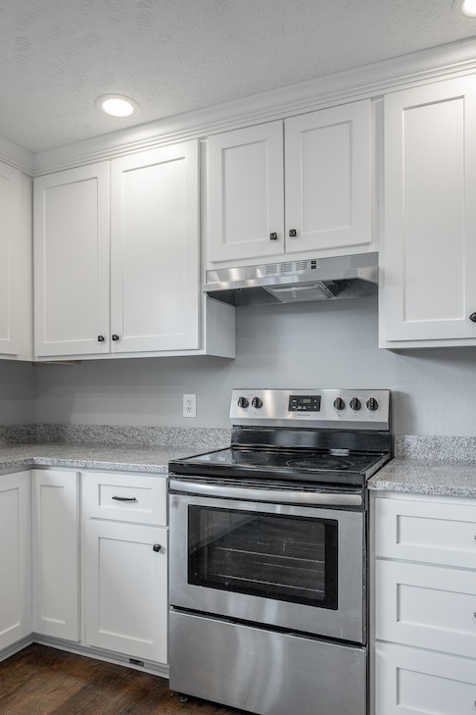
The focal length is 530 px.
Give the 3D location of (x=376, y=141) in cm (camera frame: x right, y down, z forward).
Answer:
(53, -83, 209)

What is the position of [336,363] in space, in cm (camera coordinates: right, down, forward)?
(44, 3, 239)

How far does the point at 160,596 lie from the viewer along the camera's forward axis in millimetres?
2092

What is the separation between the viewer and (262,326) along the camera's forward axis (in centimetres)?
257

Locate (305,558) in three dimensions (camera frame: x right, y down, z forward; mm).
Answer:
(230, 688, 1787)

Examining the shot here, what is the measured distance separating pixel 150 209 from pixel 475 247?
143cm

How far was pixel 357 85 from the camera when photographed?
2.10 m

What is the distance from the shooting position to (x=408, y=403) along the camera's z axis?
2237 millimetres

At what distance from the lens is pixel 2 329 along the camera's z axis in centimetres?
268

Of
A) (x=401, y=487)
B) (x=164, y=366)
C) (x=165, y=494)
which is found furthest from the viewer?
(x=164, y=366)

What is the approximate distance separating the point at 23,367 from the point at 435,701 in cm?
264

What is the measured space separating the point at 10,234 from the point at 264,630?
86.3 inches

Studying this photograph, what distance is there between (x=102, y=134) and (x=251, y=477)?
183cm

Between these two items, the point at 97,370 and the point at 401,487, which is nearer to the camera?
the point at 401,487

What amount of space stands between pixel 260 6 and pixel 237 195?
705 mm

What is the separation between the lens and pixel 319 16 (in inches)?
71.4

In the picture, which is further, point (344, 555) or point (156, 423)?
point (156, 423)

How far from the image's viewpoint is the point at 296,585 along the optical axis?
5.88ft

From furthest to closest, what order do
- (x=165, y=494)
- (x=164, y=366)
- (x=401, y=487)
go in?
(x=164, y=366)
(x=165, y=494)
(x=401, y=487)

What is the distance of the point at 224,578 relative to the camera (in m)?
1.92

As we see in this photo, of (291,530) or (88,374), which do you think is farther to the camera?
(88,374)

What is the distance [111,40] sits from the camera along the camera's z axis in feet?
6.38

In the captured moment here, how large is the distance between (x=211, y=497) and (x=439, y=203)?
53.6 inches
